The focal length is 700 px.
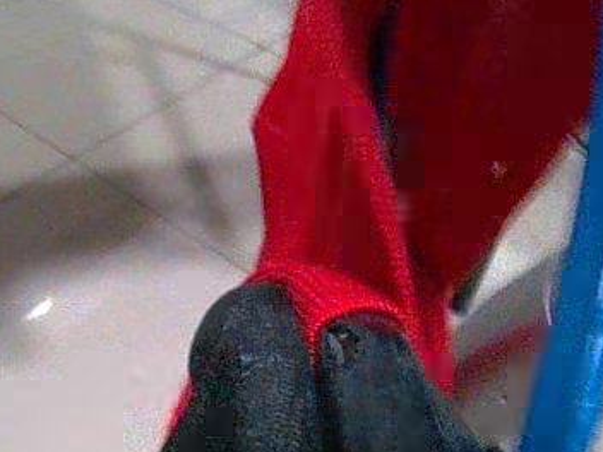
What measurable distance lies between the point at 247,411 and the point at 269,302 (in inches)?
0.69

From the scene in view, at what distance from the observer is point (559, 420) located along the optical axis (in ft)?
0.237

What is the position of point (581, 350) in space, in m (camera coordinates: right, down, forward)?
(0.029, 0.013, 0.074)

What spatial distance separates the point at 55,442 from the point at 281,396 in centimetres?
85.0

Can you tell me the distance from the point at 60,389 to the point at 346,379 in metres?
0.881

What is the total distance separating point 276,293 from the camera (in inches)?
3.11

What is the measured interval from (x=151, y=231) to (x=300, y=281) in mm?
1038

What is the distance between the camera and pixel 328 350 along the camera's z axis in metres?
0.072

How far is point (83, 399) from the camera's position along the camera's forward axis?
2.826ft

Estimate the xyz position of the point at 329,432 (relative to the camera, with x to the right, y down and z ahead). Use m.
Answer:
(0.003, 0.019, 0.064)

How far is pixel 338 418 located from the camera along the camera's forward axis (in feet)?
0.210

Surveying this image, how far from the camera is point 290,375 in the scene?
66 millimetres

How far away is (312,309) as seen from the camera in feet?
0.252

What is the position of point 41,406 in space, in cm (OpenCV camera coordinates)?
(-33.3, 23.3, 84.2)

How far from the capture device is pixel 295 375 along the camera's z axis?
0.218ft

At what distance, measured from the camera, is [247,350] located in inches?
2.67
